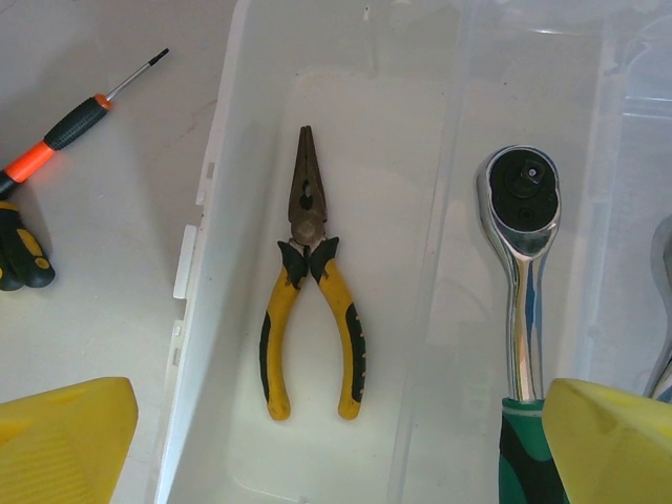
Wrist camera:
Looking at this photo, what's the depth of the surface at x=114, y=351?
Somewhere near 9.9 inches.
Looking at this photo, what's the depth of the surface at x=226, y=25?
Somewhere near 10.1 inches.
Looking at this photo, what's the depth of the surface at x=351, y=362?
Somewhere near 8.5 inches.
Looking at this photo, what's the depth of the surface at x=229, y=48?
Somewhere near 7.0 inches.
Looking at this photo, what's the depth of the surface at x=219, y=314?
Somewhere near 7.7 inches.
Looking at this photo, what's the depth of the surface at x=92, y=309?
Somewhere near 10.0 inches.
